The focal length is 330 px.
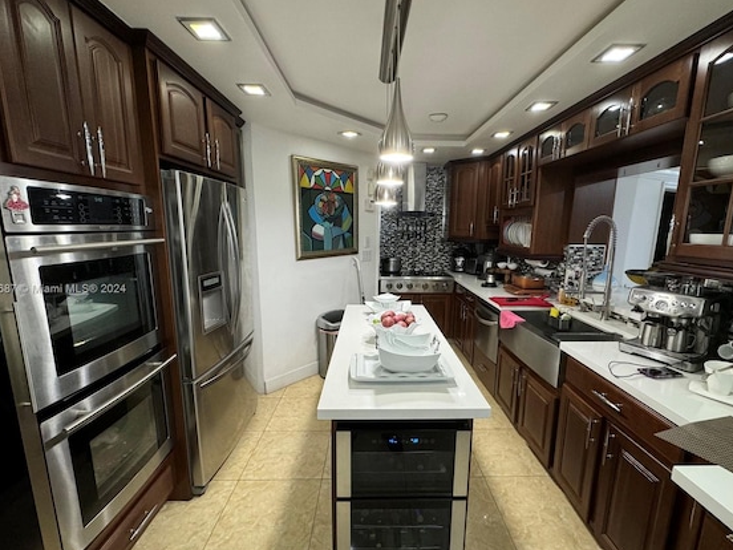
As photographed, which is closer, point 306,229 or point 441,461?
point 441,461

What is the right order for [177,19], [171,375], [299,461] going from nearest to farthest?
[177,19], [171,375], [299,461]

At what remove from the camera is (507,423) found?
2555mm

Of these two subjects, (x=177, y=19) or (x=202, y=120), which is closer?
(x=177, y=19)

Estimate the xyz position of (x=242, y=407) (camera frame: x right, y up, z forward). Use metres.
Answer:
(-0.87, -0.94, 2.33)

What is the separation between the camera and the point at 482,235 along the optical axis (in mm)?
3985

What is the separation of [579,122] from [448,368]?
200 cm

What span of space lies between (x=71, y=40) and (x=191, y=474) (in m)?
2.06

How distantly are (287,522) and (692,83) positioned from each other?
288cm

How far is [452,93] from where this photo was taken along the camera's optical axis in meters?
2.41

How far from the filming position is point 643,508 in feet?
3.90

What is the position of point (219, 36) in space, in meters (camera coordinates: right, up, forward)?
(-0.65, 1.06, 1.56)

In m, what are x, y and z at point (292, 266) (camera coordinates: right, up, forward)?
(-0.69, 0.07, 3.17)

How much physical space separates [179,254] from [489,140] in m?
2.92

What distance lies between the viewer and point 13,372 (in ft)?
3.33

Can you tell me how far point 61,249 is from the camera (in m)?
1.13

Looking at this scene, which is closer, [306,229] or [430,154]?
[306,229]

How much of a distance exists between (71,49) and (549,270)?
351cm

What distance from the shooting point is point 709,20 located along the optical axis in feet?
4.37

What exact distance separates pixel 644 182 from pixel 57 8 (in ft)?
10.4

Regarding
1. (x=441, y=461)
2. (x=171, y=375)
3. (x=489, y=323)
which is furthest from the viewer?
(x=489, y=323)

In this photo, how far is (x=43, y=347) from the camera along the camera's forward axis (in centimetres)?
110

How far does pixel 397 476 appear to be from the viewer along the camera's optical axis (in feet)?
3.76
